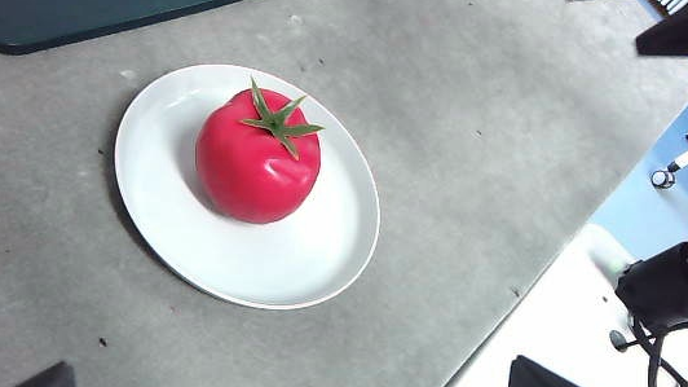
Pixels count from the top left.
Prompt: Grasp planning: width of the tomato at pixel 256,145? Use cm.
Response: Around 7.5 cm, I'd say.

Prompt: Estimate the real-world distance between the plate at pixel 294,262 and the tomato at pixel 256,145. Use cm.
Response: Straight line: 8.8 cm.

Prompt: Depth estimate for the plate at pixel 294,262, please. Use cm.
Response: About 39.2 cm.

